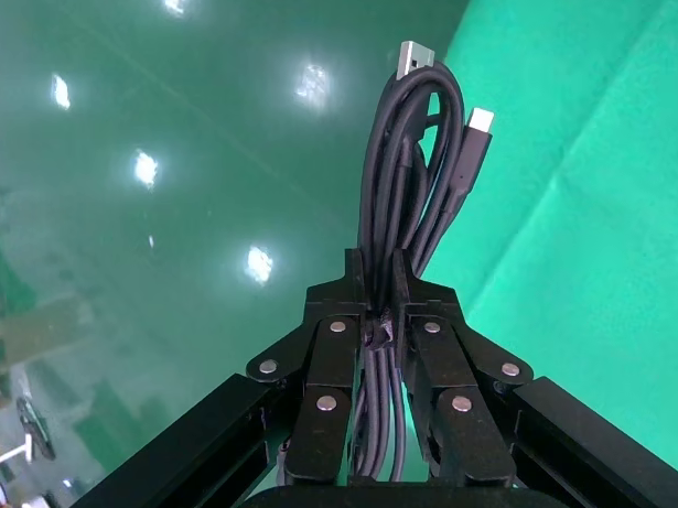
Q1. Please verify whether the lens is less than 5 inches from pixel (637, 88). Reply YES or NO.
A1. NO

Q2. Guess how far pixel (656, 313) is from the lens.
A2. Approximately 12.8 inches.

Q3. Depth estimate for pixel (645, 257), please.
A3. Estimated at 12.6 inches.

Q4. Estimate the distance between the camera and pixel (114, 357).
A4. 34.9 inches from the camera.

Q5. In this picture, how far from the camera is pixel (83, 136)?
A5. 27.8 inches or so.

Q6. What's the distance from my viewpoint to pixel (557, 277)?
A6. About 14.1 inches from the camera.

